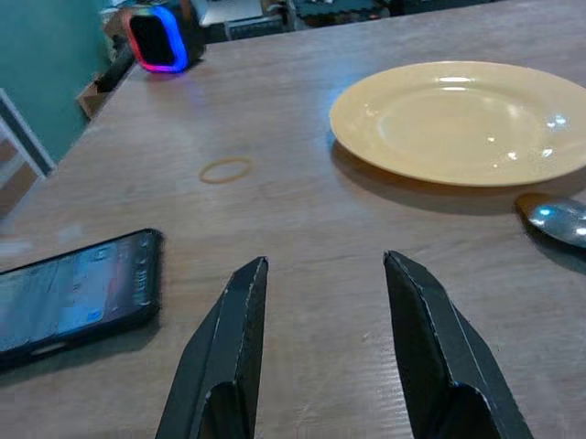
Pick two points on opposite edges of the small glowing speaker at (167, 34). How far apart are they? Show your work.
Physical size ≈ 9.9 cm
Edges: (132, 47), (198, 23)
Size in pixels = √((198 - 132)² + (47 - 23)²) = 70 px
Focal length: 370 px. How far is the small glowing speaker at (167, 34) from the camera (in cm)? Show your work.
Distance from the camera = focal length × physical size / size in pixels = 370 × 9.9 / 70 = 52.3 cm
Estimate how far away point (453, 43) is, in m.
0.476
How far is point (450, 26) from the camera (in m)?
0.531
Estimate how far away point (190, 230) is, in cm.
26.1
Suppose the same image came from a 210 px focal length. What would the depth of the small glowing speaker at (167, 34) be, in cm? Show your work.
Distance from the camera = focal length × physical size / size in pixels = 210 × 9.9 / 70 = 29.7 cm
